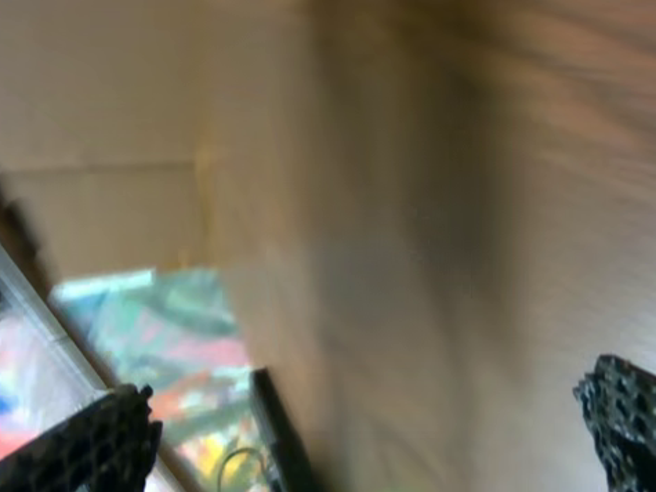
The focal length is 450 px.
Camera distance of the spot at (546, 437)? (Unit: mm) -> Close to 157 millimeters.
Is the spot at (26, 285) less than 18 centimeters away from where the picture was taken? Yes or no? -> Yes
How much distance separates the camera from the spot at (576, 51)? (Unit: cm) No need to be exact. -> Roughly 13 centimeters from the viewpoint.
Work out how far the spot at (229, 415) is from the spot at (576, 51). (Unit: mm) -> Estimated: 1180 millimeters.
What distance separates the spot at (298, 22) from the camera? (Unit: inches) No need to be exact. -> About 12 inches.
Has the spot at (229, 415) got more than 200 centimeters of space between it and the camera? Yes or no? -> No
